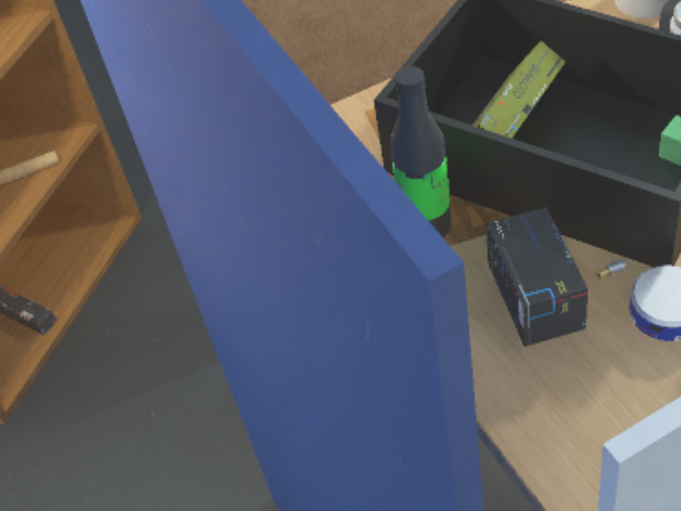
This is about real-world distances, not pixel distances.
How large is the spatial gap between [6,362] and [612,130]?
1.445 meters

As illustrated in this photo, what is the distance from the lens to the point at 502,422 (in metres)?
1.135

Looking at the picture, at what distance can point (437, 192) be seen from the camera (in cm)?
124.8

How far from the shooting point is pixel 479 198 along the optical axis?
132.5cm

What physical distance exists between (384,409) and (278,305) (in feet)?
0.767

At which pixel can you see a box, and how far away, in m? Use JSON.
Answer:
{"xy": [521, 92], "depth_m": 1.329}

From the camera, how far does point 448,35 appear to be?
1.395 metres

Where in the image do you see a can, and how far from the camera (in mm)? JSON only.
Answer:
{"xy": [669, 303], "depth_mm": 1159}

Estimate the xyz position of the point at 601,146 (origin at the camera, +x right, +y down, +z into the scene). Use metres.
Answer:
(0.327, -0.137, 1.370)

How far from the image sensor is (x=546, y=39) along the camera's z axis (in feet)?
4.675

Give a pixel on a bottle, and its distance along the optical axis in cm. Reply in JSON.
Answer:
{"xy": [420, 152], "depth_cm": 119.8}

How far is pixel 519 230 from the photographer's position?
1207 mm

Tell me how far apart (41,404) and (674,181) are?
144.0 cm

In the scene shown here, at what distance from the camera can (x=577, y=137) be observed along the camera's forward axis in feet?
4.545

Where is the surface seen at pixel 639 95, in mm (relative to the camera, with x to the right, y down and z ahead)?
(386, -208, 1403)

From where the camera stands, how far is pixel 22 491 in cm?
216.2
